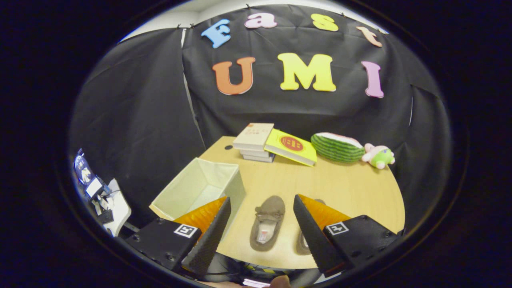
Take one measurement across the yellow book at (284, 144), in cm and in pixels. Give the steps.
True size ≈ 26.7 cm
Edges: (267, 138), (316, 156)
Size in the image = √((316 − 267)² + (156 − 138)²) = 52 px
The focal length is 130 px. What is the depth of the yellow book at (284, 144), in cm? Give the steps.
Depth = focal length × true size ÷ size in the image = 130 × 26.7 ÷ 52 = 66.8 cm
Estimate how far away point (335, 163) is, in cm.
58.6
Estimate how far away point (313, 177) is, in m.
0.532
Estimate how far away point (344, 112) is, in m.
0.696
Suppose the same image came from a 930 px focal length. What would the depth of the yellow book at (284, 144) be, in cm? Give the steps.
Depth = focal length × true size ÷ size in the image = 930 × 26.7 ÷ 52 = 477.5 cm
